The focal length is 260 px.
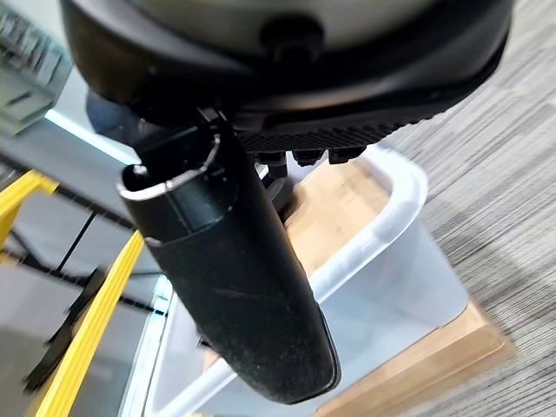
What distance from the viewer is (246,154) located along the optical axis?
71 mm

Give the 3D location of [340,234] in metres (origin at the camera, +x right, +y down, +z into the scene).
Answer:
(0.115, 0.031, 0.469)

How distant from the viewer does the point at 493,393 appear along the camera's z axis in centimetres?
49.2

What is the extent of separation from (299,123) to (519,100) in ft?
3.517

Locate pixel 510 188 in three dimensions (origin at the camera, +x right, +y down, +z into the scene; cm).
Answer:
(60.7, -7.4, 67.2)

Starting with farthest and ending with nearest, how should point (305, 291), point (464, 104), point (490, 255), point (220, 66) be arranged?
1. point (464, 104)
2. point (490, 255)
3. point (305, 291)
4. point (220, 66)

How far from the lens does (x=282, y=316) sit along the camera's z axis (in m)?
0.081

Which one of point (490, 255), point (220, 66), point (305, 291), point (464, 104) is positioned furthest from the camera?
point (464, 104)

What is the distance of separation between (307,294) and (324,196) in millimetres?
493

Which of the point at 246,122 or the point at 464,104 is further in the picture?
the point at 464,104

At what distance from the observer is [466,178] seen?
78.4 cm

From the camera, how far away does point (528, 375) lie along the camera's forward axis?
0.467m

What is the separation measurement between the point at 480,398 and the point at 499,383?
0.047m

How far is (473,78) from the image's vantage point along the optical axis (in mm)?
58

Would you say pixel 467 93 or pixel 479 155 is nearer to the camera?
pixel 467 93

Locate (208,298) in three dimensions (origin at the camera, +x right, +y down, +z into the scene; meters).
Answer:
(-0.019, 0.023, 0.073)

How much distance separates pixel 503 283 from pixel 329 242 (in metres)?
0.433

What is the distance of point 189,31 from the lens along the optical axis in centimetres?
4.8

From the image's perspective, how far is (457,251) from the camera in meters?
0.694

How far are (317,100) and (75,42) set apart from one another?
5.0 centimetres

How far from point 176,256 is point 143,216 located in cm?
1.3

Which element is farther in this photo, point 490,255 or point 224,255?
point 490,255

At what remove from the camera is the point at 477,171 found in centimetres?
76.8
